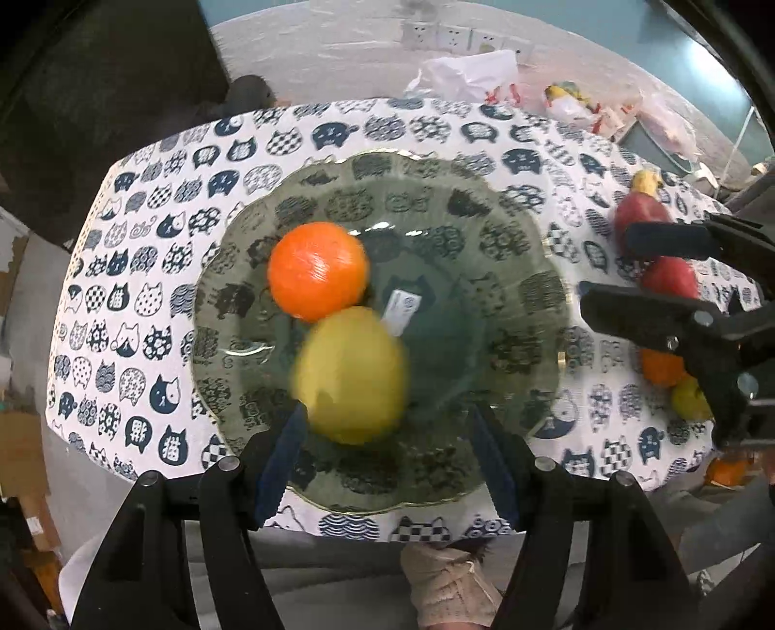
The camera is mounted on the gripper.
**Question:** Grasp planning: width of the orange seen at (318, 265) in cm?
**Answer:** 6.6

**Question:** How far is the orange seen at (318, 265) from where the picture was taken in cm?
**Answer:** 17.3

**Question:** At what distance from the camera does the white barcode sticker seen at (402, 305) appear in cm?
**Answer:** 22.2

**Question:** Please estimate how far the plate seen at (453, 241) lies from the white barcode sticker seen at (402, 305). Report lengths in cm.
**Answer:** 6.9

